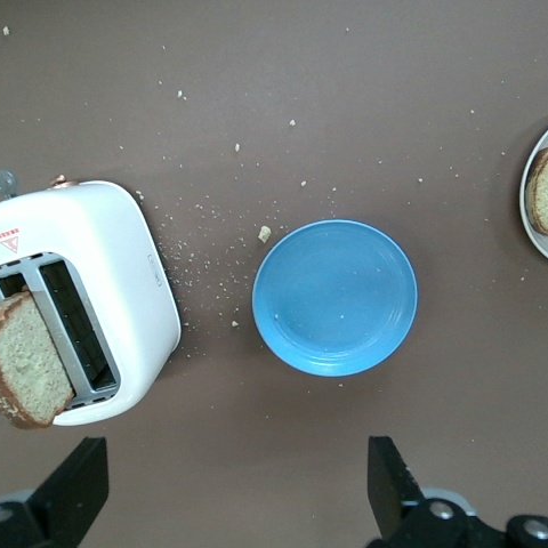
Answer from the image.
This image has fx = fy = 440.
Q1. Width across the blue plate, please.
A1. approximately 19.5 centimeters

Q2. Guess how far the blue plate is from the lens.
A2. approximately 54.9 centimeters

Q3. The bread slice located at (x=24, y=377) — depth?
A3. approximately 36.0 centimeters

